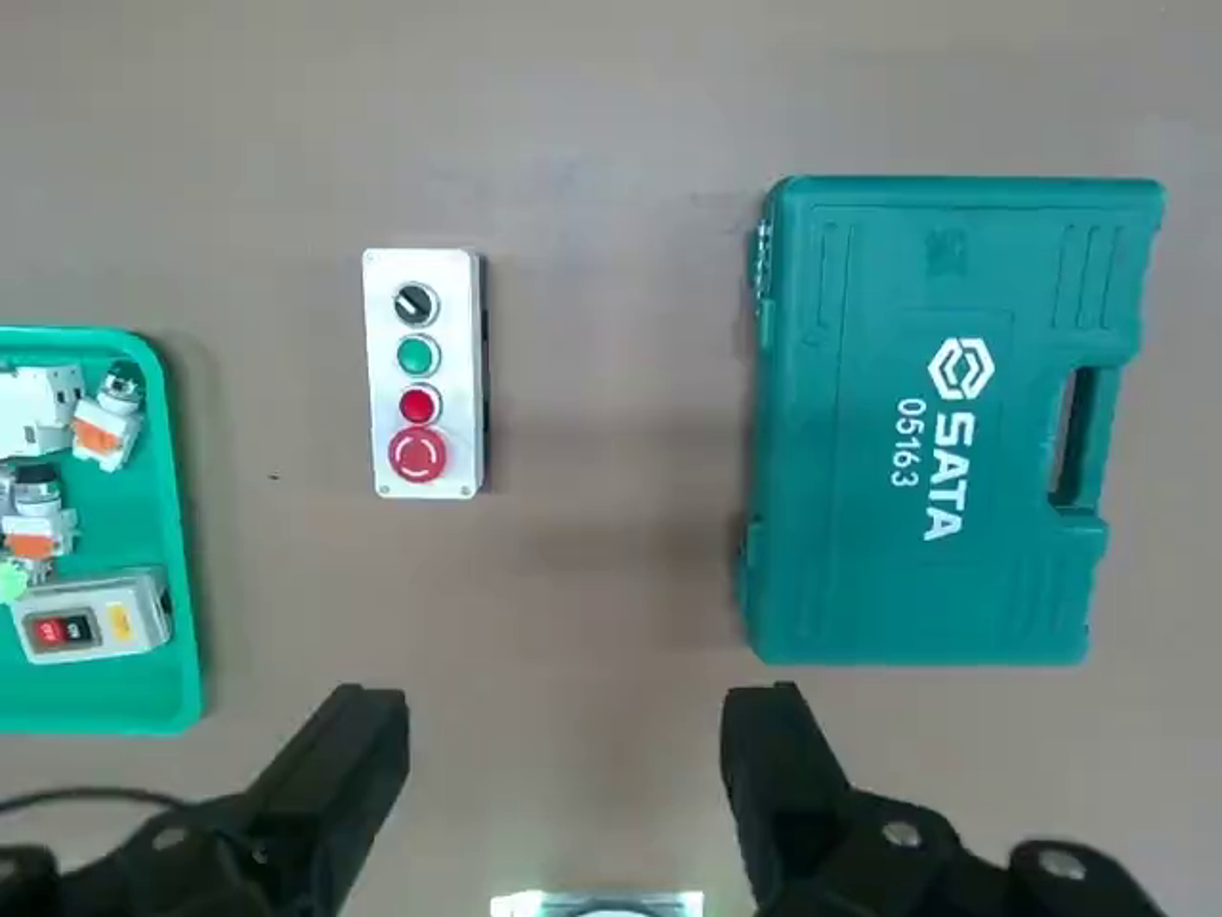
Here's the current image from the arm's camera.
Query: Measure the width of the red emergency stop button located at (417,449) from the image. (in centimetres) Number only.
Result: 3.8
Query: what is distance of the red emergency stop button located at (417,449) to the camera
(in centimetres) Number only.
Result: 49.4
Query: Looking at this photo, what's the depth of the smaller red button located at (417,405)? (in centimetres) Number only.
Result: 49.6
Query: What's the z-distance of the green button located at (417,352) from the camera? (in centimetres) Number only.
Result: 48.9
